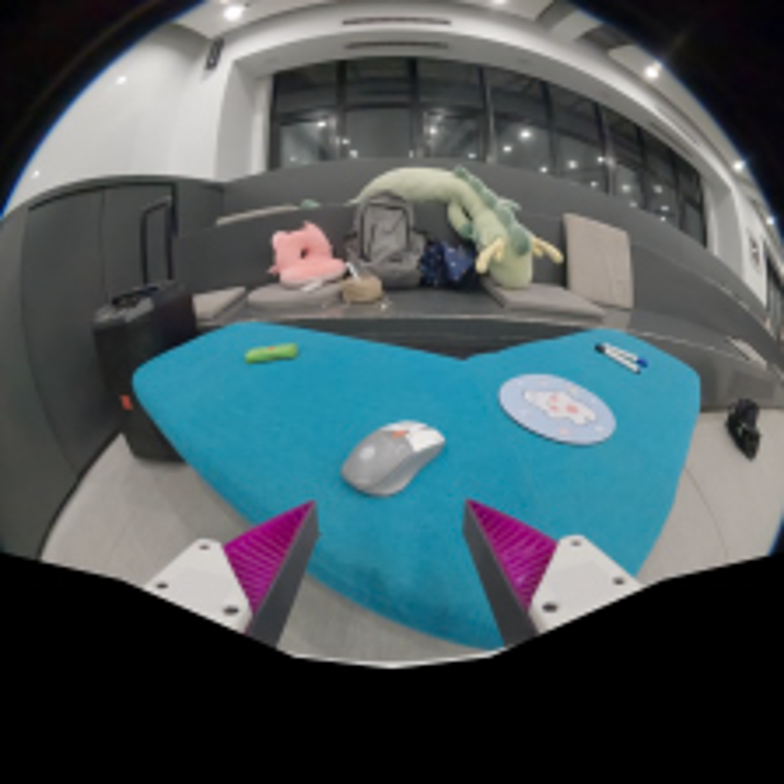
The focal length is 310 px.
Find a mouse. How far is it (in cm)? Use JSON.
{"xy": [386, 460], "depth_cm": 30.4}
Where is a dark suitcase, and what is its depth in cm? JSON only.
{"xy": [141, 323], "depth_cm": 61.0}
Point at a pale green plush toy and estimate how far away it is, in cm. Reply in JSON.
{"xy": [509, 250], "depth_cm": 103.4}
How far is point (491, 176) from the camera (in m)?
1.542
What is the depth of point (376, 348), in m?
0.660
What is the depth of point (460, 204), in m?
1.177
